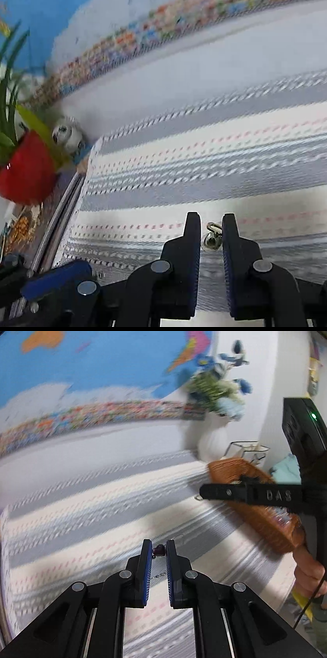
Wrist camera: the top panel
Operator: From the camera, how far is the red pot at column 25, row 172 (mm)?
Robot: 404 millimeters
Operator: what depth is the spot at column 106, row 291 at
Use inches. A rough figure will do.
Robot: 3 inches
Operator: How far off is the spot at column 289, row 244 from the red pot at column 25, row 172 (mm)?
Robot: 439 millimeters
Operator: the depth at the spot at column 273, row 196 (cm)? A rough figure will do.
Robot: 23 centimeters
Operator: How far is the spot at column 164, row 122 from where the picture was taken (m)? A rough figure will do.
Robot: 0.41 meters
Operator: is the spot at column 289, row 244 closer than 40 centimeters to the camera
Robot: yep
